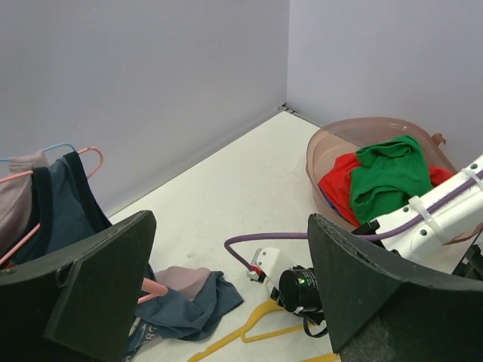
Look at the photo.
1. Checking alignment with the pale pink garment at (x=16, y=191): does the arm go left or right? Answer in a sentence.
Relative to the end effector, the pale pink garment at (x=16, y=191) falls on the left.
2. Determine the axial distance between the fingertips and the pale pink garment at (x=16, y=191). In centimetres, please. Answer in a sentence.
The pale pink garment at (x=16, y=191) lies ahead of the gripper tips, along the gripper axis, by 15.6cm.
